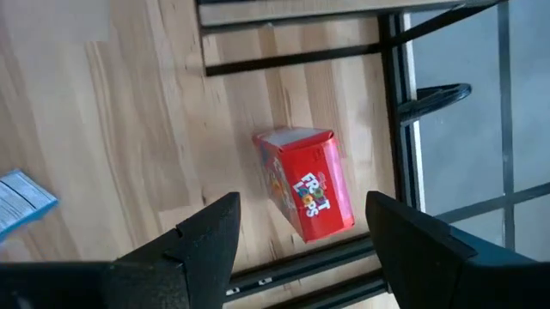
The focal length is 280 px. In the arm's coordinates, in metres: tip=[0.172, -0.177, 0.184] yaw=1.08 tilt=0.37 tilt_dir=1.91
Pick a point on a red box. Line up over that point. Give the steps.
Red box: pixel (298, 150)
Where the gripper would land: (243, 156)
Gap right in the image ≈ 0.021 m
Gap up in the image ≈ 0.014 m
Image right, in the arm's axes = (cos(yaw), sin(yaw)) = (cos(1.08), sin(1.08)) = (0.471, 0.882)
Image up, in the arm's axes = (-sin(yaw), cos(yaw)) = (-0.882, 0.471)
Move = gap right × image right + gap up × image up = 0.021 × (0.471, 0.882) + 0.014 × (-0.882, 0.471) = (-0.002, 0.025) m
New position = tip + move = (0.172, -0.177) + (-0.002, 0.025) = (0.170, -0.152) m
Distance to move = √((-0.002)² + 0.025²) = 0.025 m
Lined up before the move (within 0.02 m)? 0.025 ≥ 0.02, so no
